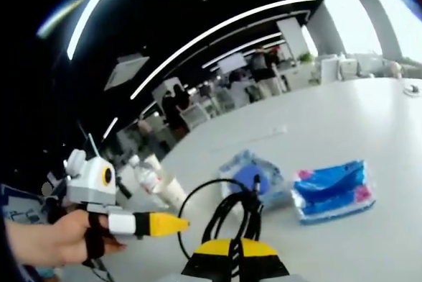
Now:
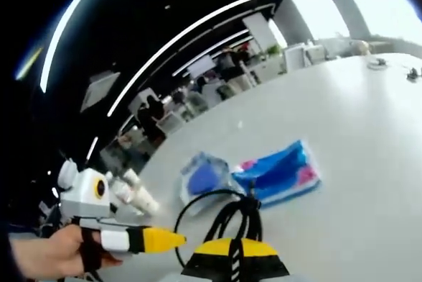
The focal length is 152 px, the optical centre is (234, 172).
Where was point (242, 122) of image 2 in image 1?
[286, 127]
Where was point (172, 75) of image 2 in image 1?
[202, 67]
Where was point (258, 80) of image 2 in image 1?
[288, 86]
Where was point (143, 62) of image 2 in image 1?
[173, 51]
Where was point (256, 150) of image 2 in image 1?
[308, 160]
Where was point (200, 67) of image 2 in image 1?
[231, 64]
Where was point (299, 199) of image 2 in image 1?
[356, 217]
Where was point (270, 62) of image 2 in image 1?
[302, 70]
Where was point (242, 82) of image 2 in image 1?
[272, 85]
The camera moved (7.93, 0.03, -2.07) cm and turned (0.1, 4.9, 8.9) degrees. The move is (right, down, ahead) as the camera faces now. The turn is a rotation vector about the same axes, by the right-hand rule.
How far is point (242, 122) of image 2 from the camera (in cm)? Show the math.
In image 1: (286, 127)
Lens distortion: too large to triangulate
Depth ≈ 50.1 cm
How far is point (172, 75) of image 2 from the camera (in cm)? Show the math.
In image 1: (202, 67)
Lens distortion: too large to triangulate
Depth ≈ 369.8 cm
